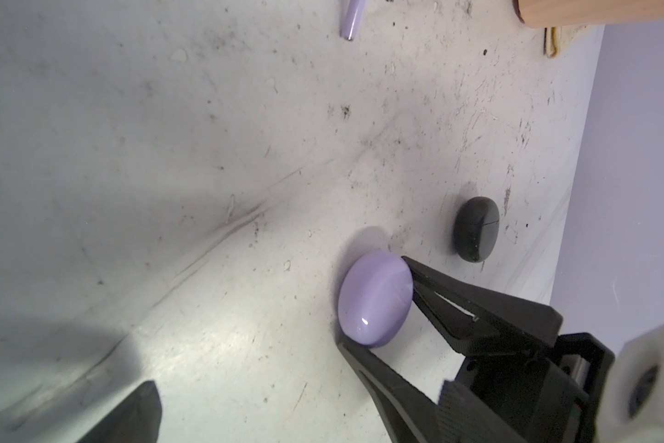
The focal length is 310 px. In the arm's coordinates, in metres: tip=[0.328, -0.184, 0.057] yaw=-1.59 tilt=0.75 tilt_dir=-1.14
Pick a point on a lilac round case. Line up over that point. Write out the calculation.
Lilac round case: at (374, 299)
Where the gripper would land: (233, 343)
Gap right in the picture ≈ 0.067 m
Gap up in the picture ≈ 0.006 m
Picture right, in the arm's axes = (cos(yaw), sin(yaw)) = (cos(-1.59), sin(-1.59)) = (-0.019, -1.000)
Picture up, in the arm's axes = (-sin(yaw), cos(yaw)) = (1.000, -0.019)
Move = gap right × picture right + gap up × picture up = 0.067 × (-0.019, -1.000) + 0.006 × (1.000, -0.019) = (0.005, -0.067) m
New position = tip + move = (0.328, -0.184) + (0.005, -0.067) = (0.333, -0.251) m
Length of the move = √(0.005² + (-0.067)²) = 0.067 m
Lined up already (within 0.02 m)? 0.067 ≥ 0.02, so no
